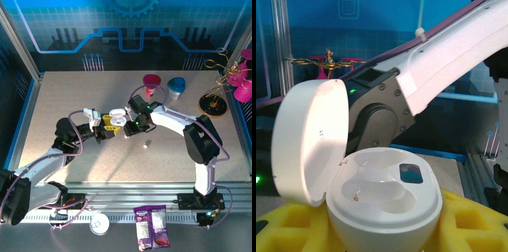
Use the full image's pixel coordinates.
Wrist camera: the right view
[request] How much distance lies between the surface at (389, 204) and the white charging case near (384, 201), point to point?
[reply] 0.2 cm
[request] How much distance lies between the surface at (485, 8) and the surface at (381, 51), point to point?
[reply] 51.5 cm
[request] How much distance lies between the surface at (396, 85) and the surface at (347, 198), point to point?
[reply] 13.5 cm
[request] How much distance lies between the surface at (281, 204) and the surface at (326, 181), point to point?
[reply] 46.4 cm
[request] Can you tell if the white charging case near (384, 201) is more than 5 cm away from the camera? (yes/no)
[reply] yes
[request] Compared with the surface at (485, 8), is the surface at (396, 85) farther from the camera? (yes/no)
[reply] no
[request] Which is closer to the camera if you compare the surface at (381, 51) and the surface at (281, 204)?
[reply] the surface at (281, 204)
[request] How far away from the viewer does the surface at (347, 198) sit?
[reply] 6.6 cm
